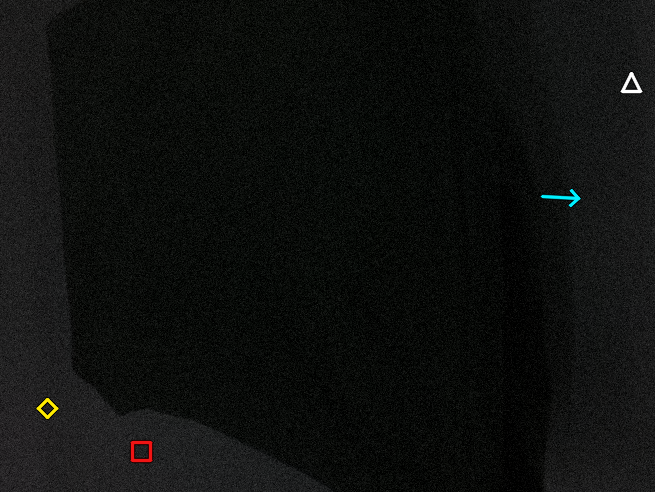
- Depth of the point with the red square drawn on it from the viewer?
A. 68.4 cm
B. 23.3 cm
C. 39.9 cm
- C
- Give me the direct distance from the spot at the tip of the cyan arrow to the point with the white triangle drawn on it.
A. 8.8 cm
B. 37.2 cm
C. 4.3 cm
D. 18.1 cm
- C
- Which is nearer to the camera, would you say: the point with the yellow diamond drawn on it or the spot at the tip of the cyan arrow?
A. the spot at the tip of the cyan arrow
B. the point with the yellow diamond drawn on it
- A
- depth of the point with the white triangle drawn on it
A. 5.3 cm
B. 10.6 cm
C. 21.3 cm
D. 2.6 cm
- C
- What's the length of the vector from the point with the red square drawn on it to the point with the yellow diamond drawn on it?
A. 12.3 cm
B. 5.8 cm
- A
